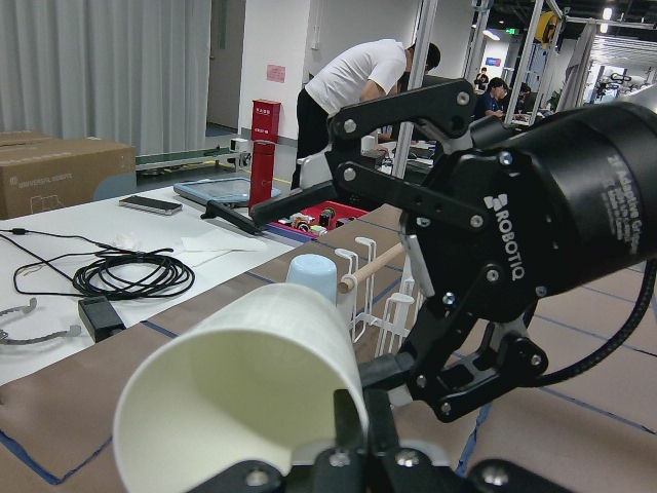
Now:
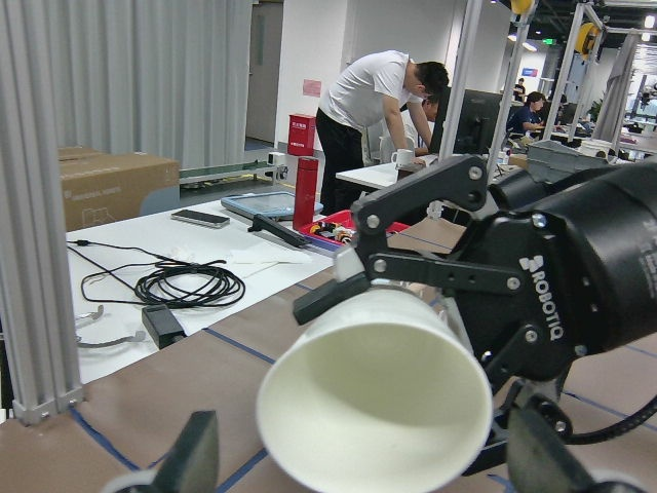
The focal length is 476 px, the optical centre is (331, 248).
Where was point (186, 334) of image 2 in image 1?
[125, 327]
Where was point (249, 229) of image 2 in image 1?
[203, 216]
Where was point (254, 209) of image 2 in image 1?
[208, 195]
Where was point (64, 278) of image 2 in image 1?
out of view
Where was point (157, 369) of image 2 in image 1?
[86, 365]
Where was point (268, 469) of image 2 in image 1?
hidden
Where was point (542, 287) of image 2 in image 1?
moved
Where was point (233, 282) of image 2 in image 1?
[181, 272]
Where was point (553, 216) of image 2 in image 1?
moved
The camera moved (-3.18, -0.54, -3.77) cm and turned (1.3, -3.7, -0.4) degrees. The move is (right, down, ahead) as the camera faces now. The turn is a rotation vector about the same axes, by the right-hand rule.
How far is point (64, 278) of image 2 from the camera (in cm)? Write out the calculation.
Same point in image 1: out of view, so can't triangulate
Depth ~ 48.2 cm
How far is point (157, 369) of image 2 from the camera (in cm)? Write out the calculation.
Same point in image 1: (86, 365)
Lens distortion: small
Corrected for the turn = (86, 365) rotated by (-1.3, 3.7, 0.4) degrees = (122, 371)
Parallax in x = 122 - 157 = -35 px
Pixels from centre = 122 - 331 = -209 px
Depth = (focal length * move right - pixels from centre * move ahead) / parallax = (476 * (-3.18) - (-209) * (-3.77)) / (-35) = (-1513.68 - 787.93) / (-35) = -2301.61 / (-35) = 65.8 cm
